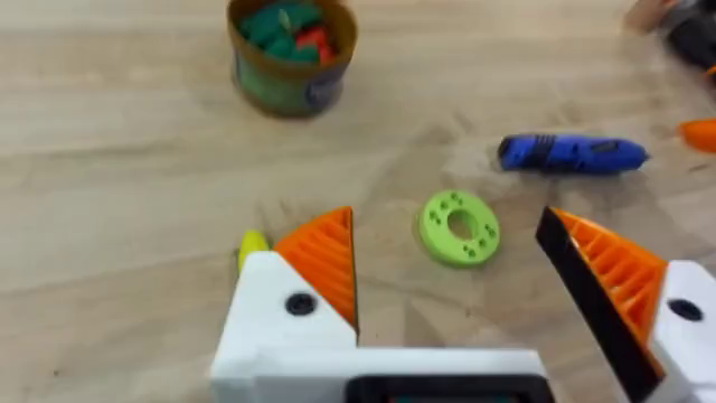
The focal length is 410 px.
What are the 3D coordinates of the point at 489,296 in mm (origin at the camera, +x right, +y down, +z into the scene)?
(144, 96, 434)

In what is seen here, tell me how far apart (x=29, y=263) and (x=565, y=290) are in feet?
1.753

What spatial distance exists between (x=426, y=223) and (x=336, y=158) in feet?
0.434

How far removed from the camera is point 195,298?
372mm

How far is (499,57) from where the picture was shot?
0.661 meters

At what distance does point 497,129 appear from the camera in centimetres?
56.9

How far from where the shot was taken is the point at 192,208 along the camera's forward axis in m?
0.415

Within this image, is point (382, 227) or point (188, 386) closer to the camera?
point (188, 386)

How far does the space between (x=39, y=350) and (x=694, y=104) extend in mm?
967

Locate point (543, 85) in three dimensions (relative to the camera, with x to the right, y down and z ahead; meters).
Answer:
(0.299, -0.190, 0.645)

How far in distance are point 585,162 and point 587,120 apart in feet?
0.460

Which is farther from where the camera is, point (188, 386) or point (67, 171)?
point (67, 171)

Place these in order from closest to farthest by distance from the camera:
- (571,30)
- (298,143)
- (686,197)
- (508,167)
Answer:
(298,143)
(508,167)
(686,197)
(571,30)

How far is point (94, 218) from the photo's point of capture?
0.390m

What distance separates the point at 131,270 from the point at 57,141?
0.170 metres

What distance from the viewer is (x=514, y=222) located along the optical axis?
0.491 m

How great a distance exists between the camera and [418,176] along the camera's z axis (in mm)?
496

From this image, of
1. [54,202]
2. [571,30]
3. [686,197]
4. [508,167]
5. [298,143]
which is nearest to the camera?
[54,202]

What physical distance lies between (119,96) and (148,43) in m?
0.096

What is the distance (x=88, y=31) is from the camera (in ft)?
1.653

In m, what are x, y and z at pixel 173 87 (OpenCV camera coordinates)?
(-0.216, -0.141, 0.488)

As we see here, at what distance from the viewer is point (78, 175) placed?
1.340 ft

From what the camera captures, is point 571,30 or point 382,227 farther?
point 571,30
